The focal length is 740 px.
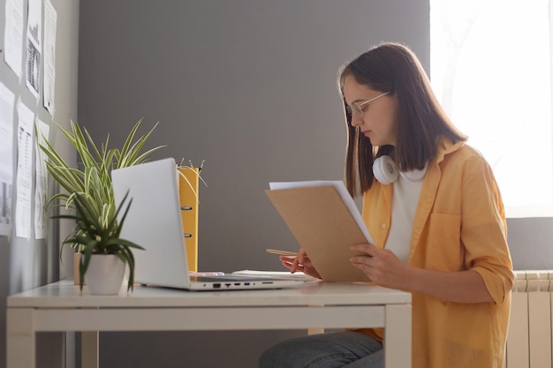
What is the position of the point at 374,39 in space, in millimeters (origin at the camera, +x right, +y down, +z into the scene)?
(382, -566, 2881)

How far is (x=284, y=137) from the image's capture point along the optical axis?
2816mm

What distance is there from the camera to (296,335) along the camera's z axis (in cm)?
277

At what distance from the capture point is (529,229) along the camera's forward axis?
2.97m

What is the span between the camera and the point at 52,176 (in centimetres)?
208

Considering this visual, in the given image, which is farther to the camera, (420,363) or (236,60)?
(236,60)

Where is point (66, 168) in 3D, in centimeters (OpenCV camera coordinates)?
(-56, -4, 198)

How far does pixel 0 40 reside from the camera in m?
1.53

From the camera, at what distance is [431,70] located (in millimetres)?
3131

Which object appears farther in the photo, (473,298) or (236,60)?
(236,60)

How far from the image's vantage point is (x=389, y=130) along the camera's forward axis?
1973mm

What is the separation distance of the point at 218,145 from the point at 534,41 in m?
1.47

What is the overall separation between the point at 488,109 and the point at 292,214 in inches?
69.5

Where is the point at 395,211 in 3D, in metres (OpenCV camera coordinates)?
(0.32, 0.07, 1.98)

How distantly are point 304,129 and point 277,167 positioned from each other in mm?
180

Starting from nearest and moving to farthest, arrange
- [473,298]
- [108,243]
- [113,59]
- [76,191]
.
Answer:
[108,243], [473,298], [76,191], [113,59]

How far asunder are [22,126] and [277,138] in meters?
1.24

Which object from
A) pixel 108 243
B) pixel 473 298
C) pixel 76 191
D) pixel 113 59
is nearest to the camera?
pixel 108 243

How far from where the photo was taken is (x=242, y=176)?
110 inches

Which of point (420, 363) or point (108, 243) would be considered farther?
point (420, 363)

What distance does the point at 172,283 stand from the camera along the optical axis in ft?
4.70

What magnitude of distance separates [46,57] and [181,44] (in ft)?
2.68

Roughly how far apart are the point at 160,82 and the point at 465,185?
4.61ft
